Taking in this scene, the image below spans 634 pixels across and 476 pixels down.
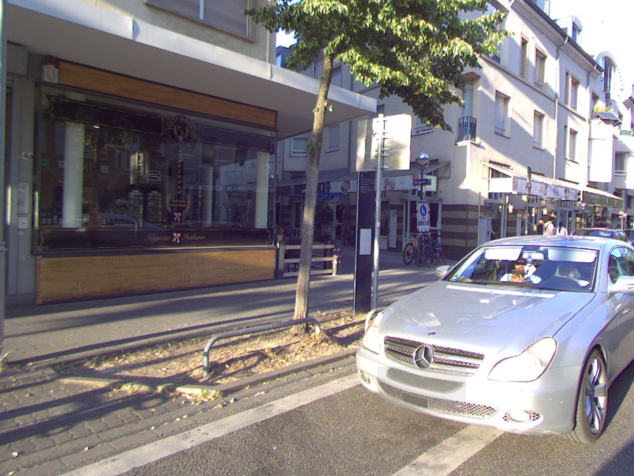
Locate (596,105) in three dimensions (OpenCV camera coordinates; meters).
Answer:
(16.84, -7.63, 27.17)

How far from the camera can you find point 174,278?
907 centimetres

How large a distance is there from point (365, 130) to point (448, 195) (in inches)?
453

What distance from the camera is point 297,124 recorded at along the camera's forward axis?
1249 cm

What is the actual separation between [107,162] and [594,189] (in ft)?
73.2

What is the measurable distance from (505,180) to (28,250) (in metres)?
15.3

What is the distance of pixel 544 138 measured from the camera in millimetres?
21854

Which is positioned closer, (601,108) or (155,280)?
(155,280)

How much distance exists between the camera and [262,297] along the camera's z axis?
879 cm

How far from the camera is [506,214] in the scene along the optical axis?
1965cm

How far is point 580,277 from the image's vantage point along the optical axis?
15.3 ft

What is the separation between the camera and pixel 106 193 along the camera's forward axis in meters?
20.8

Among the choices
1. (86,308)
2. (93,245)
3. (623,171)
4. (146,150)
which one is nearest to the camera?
(86,308)

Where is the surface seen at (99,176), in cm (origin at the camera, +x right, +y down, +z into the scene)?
(-771, -210, 1761)

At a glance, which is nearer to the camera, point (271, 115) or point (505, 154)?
point (271, 115)

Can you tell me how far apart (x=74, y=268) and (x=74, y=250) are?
0.94 ft

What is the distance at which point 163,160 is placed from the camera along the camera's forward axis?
18.4 m

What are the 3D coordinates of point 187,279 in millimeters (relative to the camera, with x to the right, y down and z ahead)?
(-2416, 752, 9248)

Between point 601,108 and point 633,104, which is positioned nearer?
point 601,108

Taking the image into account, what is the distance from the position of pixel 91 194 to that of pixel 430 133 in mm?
12736

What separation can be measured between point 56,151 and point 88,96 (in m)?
10.0

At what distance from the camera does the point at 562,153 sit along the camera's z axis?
2332cm

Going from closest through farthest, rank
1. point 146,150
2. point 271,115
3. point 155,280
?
point 155,280 → point 271,115 → point 146,150
